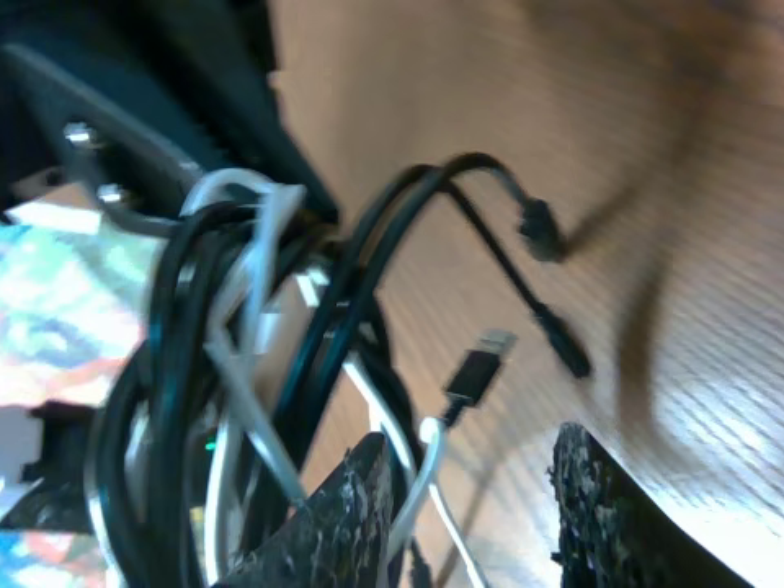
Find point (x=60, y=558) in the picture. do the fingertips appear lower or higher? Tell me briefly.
In the picture, the fingertips appear higher than point (x=60, y=558).

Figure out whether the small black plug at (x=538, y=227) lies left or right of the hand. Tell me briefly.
That's right.

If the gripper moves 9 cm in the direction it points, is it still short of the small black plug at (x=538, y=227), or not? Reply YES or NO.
YES

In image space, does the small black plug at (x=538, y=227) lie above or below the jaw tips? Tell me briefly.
In the image, the small black plug at (x=538, y=227) is above the jaw tips.

